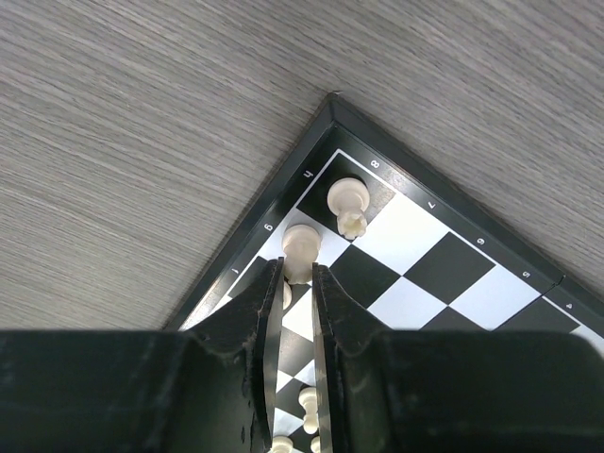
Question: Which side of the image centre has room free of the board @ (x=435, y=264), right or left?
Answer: left

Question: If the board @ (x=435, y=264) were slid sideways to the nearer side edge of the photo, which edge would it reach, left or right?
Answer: right

